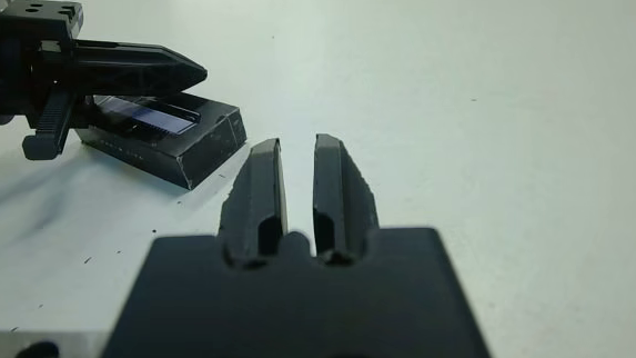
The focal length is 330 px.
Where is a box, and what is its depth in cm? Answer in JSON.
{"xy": [179, 137], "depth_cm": 19.3}
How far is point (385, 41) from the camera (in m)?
0.351
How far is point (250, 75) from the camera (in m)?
0.315
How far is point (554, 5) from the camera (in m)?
0.404
